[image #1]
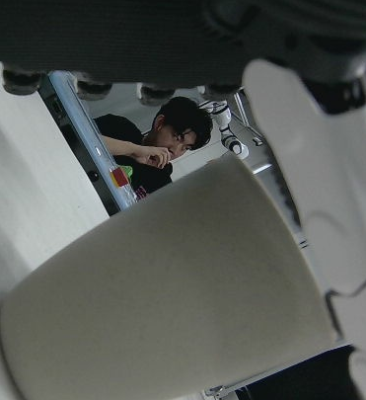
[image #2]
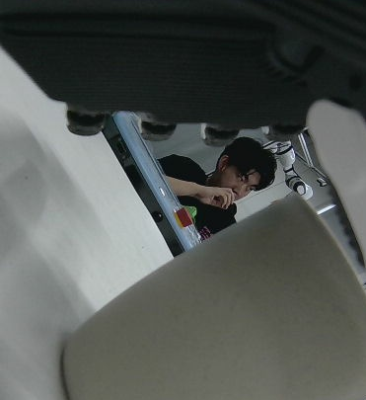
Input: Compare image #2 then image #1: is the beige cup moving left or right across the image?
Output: Left
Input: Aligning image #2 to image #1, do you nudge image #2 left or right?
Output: Left
